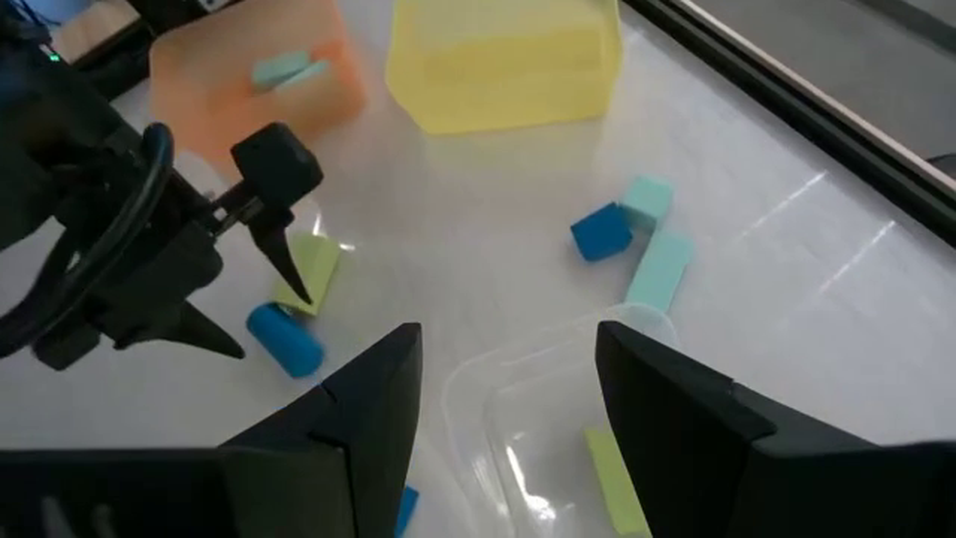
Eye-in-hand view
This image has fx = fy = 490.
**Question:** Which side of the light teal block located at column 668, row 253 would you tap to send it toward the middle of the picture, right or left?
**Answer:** right

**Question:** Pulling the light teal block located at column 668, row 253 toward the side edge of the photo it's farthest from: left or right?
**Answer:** left

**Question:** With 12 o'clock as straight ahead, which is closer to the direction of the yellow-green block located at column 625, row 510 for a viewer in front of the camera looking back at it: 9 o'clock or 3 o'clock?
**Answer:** 9 o'clock

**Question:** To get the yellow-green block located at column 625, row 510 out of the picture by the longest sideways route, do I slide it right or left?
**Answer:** left

